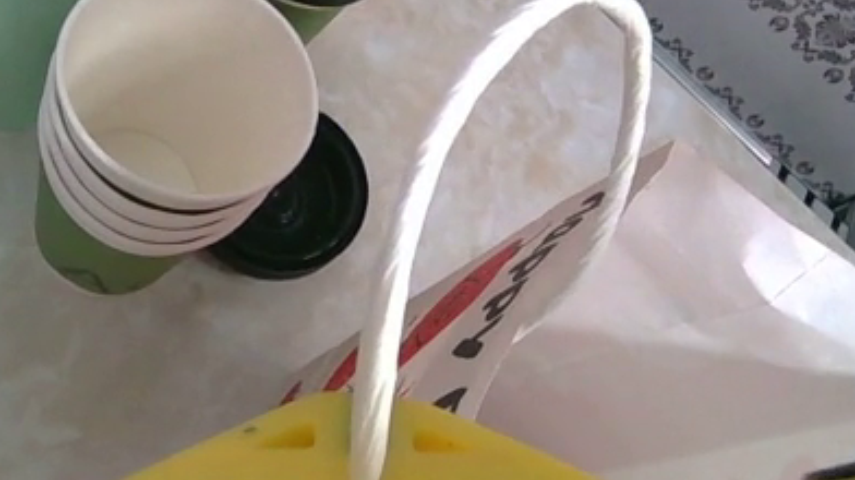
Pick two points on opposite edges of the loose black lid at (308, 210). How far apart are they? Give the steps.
Physical size ≈ 8.4 cm
Edge pixels: (253, 277), (358, 151)
Apparent size = √((358 - 253)² + (277 - 151)²) = 164 px
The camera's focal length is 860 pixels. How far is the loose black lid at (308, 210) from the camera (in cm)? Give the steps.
Distance = focal length × physical size / apparent size = 860 × 8.4 / 164 = 44.0 cm
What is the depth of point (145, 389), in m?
0.38
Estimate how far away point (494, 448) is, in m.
0.08
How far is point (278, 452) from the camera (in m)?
0.08
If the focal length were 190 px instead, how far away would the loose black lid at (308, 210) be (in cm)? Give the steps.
Distance = focal length × physical size / apparent size = 190 × 8.4 / 164 = 9.7 cm
